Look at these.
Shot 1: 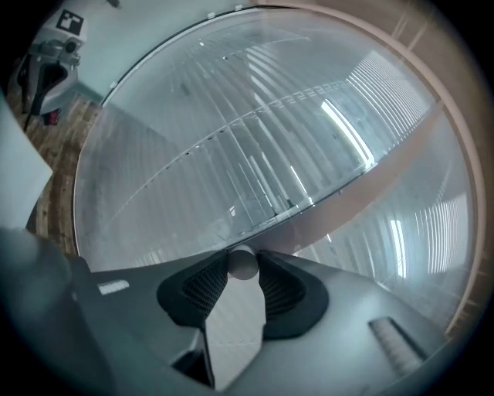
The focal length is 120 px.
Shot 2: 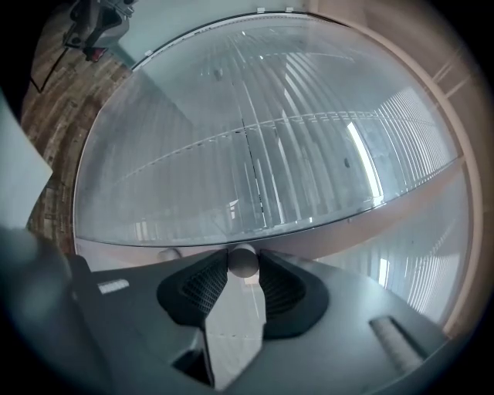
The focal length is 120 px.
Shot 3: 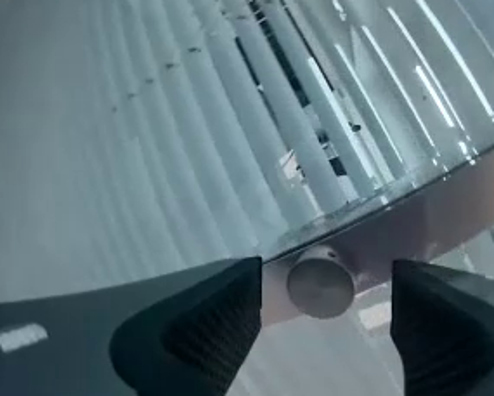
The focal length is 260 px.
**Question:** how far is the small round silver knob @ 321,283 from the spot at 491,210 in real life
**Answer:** roughly 83 millimetres

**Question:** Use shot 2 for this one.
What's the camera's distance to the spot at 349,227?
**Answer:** roughly 93 millimetres

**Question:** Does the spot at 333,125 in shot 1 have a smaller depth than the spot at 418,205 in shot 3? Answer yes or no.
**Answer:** no

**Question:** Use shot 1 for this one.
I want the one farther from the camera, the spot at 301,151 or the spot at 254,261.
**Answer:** the spot at 301,151

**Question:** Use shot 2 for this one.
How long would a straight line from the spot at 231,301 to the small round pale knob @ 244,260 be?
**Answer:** roughly 59 millimetres

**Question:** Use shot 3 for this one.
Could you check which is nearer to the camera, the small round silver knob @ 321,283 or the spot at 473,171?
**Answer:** the spot at 473,171

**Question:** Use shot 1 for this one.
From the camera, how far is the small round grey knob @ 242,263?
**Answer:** roughly 104 millimetres

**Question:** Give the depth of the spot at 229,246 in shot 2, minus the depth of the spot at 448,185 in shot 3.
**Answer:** 23 millimetres

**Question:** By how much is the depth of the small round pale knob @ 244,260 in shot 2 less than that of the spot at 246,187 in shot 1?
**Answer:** 38 millimetres

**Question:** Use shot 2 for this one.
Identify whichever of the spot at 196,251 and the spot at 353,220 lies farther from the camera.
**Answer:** the spot at 196,251

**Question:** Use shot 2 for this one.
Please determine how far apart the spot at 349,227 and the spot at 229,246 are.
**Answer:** roughly 124 millimetres

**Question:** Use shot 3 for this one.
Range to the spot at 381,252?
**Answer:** roughly 104 millimetres

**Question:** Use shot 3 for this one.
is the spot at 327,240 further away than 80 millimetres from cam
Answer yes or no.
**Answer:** yes

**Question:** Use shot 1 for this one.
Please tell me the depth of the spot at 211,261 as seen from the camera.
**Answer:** roughly 81 millimetres

